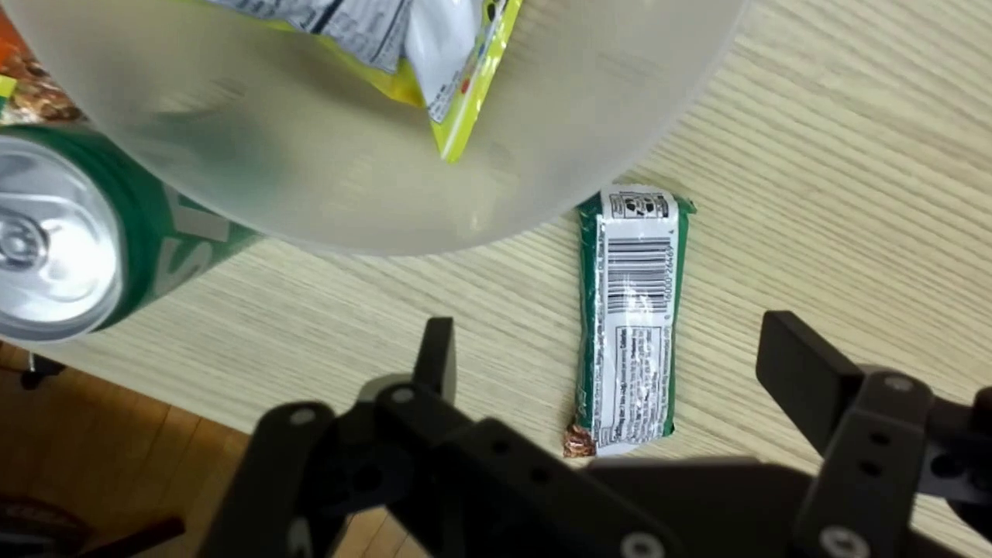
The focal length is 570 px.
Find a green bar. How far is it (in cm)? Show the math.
Pixel: (637, 325)
Endpoints: (581, 319), (676, 324)
Apparent size = √((676 - 581)² + (324 - 319)²) = 95 px
Physical size ≈ 3.9 cm
Distance from the camera = focal length · physical size / apparent size = 570 · 3.9 / 95 = 23.4 cm
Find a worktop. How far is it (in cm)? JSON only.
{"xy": [838, 194], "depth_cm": 24.5}
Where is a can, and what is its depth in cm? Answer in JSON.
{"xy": [85, 232], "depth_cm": 14.0}
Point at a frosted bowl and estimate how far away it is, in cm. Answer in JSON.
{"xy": [373, 186], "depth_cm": 19.2}
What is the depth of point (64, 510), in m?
1.132
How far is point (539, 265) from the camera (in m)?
0.252
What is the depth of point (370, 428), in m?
0.108
